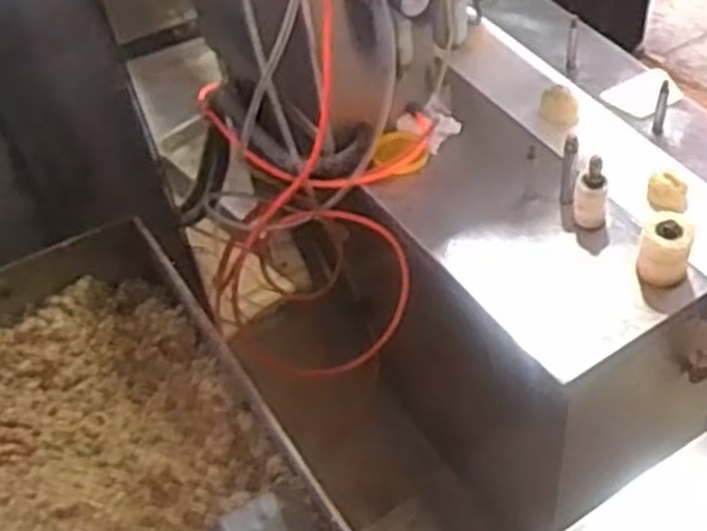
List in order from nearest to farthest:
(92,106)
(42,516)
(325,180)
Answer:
(42,516) → (325,180) → (92,106)

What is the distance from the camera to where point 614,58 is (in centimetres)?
156.2

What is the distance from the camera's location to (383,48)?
130.2cm

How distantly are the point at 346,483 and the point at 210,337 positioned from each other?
0.68 metres

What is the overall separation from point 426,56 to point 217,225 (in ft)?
3.21

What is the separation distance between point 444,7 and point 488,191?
257 millimetres

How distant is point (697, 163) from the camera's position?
4.351 ft

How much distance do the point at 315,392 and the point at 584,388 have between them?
759 millimetres

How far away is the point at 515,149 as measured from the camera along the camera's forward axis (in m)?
1.31

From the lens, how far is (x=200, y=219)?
222.8 cm

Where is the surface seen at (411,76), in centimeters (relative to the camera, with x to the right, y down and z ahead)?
(9.3, -28.1, 139.8)

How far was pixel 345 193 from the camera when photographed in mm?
1373

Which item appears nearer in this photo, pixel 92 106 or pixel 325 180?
pixel 325 180

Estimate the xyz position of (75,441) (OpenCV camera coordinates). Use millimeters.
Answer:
(-350, 232, 1231)

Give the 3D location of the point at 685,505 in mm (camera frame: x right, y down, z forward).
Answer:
(258, 187, 656)

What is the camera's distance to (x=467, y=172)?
135.0 centimetres

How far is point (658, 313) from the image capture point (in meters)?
1.14

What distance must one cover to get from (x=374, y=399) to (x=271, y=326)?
9.93 inches

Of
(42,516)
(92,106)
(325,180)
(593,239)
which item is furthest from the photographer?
(92,106)

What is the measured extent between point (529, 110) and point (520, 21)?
0.24 metres

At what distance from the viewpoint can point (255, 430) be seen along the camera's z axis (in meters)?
1.14

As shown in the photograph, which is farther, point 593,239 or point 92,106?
point 92,106

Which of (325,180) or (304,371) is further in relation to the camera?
(304,371)
